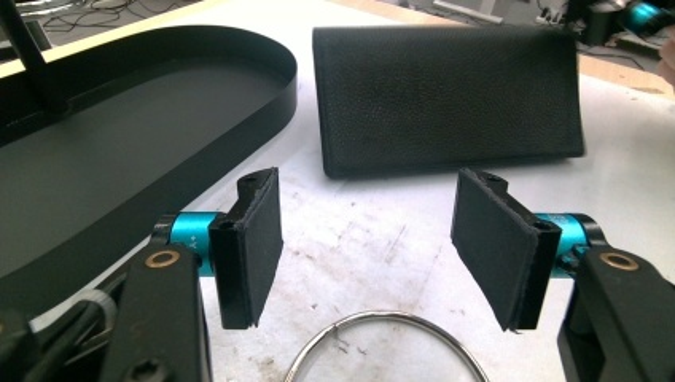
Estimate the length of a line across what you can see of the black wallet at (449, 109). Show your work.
Real span ≈ 9.1 cm
Edges: (442, 27), (454, 167)
Apparent span = √((454 − 442)² + (167 − 27)²) = 141 px
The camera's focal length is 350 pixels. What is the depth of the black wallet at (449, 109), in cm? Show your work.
Distance = focal length × real span ÷ apparent span = 350 × 9.1 ÷ 141 = 22.6 cm
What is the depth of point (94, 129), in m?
0.242
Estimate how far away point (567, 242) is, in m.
0.078
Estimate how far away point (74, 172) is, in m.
0.213
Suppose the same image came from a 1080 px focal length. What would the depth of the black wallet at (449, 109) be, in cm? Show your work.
Distance = focal length × real span ÷ apparent span = 1080 × 9.1 ÷ 141 = 69.7 cm
